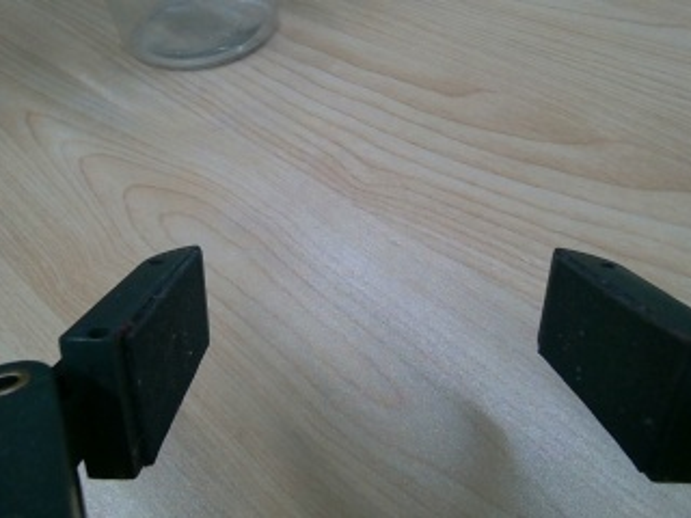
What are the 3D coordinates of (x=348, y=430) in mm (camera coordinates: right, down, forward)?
(1, 43, 118)

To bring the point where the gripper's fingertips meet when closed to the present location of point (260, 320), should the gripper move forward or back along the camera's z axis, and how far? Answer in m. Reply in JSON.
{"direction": "forward", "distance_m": 0.025}

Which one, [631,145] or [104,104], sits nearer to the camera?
[631,145]

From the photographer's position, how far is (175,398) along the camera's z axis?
8.1cm

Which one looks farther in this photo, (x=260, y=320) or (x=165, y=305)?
(x=260, y=320)

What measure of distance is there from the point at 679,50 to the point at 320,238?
18.5 centimetres

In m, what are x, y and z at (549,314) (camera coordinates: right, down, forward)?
(0.041, 0.011, 0.096)

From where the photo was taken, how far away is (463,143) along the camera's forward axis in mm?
179

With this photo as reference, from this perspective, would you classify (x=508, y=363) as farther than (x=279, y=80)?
No

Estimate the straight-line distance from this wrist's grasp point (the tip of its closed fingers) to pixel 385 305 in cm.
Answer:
2.8

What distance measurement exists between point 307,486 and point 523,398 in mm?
59

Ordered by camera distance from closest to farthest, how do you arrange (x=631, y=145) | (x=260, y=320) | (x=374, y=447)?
(x=374, y=447) → (x=260, y=320) → (x=631, y=145)

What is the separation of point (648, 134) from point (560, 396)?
0.380 ft

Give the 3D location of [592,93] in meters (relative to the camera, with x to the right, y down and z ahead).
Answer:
(0.101, -0.068, 0.193)

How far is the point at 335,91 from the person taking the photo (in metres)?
0.201

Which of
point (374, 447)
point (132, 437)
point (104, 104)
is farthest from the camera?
point (104, 104)

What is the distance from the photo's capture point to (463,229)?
15.4cm

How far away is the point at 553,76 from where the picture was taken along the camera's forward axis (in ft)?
0.659

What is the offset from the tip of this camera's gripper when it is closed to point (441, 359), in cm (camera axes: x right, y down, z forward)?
(2.0, 2.1, 1.6)

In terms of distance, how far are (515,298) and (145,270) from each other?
0.335ft

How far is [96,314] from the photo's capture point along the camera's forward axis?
0.227 feet

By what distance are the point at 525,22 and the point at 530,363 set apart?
0.178 metres

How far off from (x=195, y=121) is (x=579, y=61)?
168 millimetres

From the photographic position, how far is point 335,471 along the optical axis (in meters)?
0.113

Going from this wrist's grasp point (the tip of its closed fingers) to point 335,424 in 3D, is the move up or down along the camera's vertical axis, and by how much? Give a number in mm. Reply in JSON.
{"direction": "down", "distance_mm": 36}

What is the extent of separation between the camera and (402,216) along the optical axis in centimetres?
15.9

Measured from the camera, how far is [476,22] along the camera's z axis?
0.751 feet
